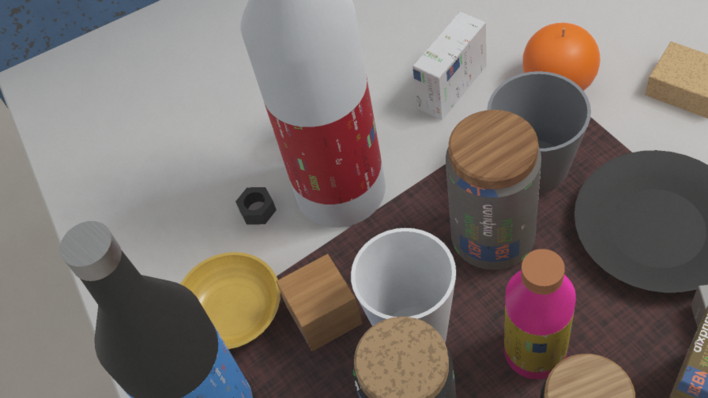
Between the cup located at (x=548, y=118) and the bottle located at (x=538, y=315), the one more in the foreground is the bottle.
Checking the nut located at (x=252, y=198) against the spot at (x=423, y=278), the farther from the camera turns out to be the nut located at (x=252, y=198).
The estimated distance from the cup located at (x=548, y=118) to the plate located at (x=648, y=219) is 13.0 centimeters.
The estimated depth of the plate located at (x=648, y=219) from the camera is 81.0 centimeters.
